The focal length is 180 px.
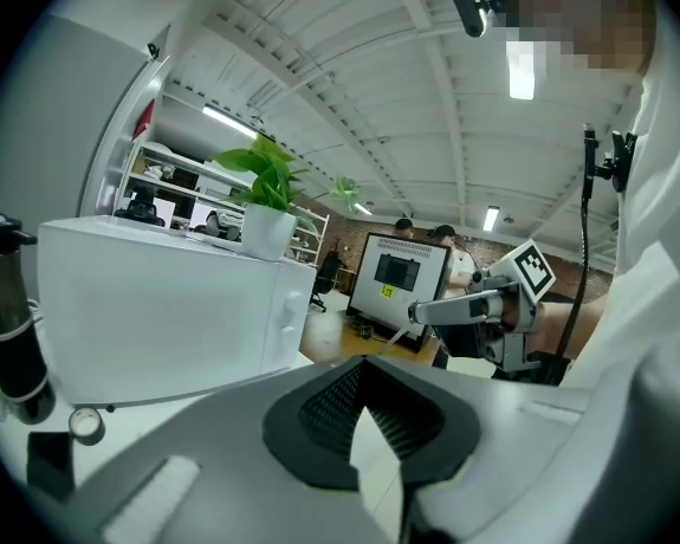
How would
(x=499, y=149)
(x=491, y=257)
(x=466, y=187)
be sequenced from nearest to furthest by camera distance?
(x=499, y=149) < (x=466, y=187) < (x=491, y=257)

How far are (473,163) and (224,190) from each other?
488.3 cm

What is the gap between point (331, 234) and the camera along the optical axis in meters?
4.82

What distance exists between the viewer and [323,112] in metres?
1.89

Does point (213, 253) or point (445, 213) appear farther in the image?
point (445, 213)

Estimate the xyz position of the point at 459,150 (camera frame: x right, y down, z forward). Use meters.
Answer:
(1.464, -1.542, 1.696)

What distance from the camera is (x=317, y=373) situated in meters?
0.09

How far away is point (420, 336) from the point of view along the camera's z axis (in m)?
0.69

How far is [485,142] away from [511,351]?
8.997 ft

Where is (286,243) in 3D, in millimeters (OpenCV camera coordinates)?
(-94, -51, 308)

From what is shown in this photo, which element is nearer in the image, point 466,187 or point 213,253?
point 213,253

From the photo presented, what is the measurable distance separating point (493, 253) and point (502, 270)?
477.5cm

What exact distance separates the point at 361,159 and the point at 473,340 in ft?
10.47

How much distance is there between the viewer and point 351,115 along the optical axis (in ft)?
6.43

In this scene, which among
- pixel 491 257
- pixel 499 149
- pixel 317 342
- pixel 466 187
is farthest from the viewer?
pixel 491 257

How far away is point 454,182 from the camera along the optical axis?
8.641 feet

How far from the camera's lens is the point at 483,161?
186.1 centimetres

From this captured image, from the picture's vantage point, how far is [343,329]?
2.641 feet

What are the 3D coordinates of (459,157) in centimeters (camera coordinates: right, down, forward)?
(154.7, -153.2, 182.1)

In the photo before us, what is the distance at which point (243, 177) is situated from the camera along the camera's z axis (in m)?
3.37

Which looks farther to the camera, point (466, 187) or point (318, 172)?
point (318, 172)

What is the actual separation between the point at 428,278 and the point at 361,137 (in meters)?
2.71

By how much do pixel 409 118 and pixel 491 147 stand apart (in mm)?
1133
